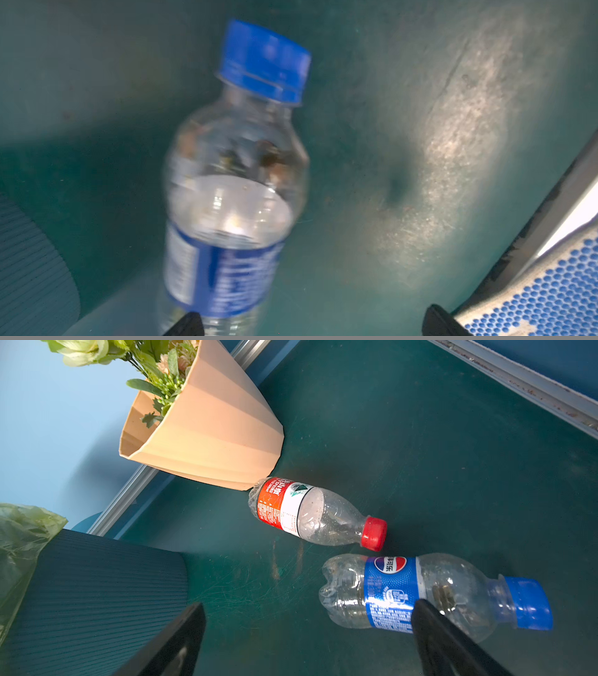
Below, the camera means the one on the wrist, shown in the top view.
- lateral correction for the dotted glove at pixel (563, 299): right by 5.4 inches
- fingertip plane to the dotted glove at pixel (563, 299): 0.9 inches
